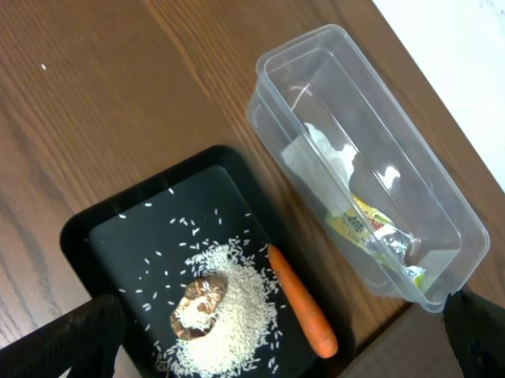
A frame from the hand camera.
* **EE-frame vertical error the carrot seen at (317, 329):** 22.5 centimetres down
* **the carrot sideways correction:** 3.4 centimetres right
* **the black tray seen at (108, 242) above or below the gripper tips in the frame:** above
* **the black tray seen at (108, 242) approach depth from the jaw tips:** 21.1 centimetres
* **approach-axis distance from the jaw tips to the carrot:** 19.3 centimetres
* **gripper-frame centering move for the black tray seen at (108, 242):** 17.6 centimetres left; 12.5 centimetres down
